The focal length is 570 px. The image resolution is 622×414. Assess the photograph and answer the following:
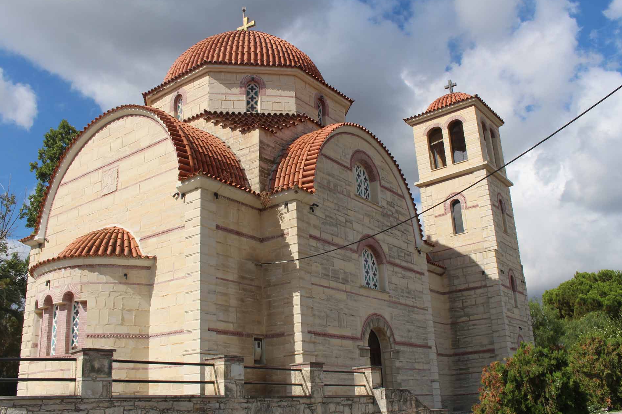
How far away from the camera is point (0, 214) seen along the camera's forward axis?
80.2 feet

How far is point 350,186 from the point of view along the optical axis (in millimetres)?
15117

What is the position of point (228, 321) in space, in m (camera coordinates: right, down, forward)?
(-1.70, 2.38, 11.82)

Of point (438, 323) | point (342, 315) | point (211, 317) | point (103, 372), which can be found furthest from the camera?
point (438, 323)

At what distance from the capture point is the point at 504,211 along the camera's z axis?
22.1 metres

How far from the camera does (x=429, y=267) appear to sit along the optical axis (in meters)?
19.7

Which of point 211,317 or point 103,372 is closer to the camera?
point 103,372

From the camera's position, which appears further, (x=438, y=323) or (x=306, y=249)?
(x=438, y=323)

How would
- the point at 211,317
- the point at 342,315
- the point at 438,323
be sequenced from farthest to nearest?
the point at 438,323
the point at 342,315
the point at 211,317

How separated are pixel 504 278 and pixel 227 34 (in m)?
12.7

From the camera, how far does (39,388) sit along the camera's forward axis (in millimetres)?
11600

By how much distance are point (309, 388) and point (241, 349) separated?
2016mm

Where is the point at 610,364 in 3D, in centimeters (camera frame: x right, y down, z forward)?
(833, 441, 1580)

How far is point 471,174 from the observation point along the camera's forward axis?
21.4 m

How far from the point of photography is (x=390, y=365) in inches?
578

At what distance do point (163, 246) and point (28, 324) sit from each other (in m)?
4.50

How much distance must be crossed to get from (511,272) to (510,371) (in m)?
10.9

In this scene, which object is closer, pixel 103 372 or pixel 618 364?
pixel 103 372

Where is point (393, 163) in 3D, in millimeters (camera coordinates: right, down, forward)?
(2491, -1310, 17075)

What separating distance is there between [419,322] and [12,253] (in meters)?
16.8

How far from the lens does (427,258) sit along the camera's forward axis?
2071 cm

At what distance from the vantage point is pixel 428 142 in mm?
22995

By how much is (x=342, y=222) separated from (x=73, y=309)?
6.52 meters
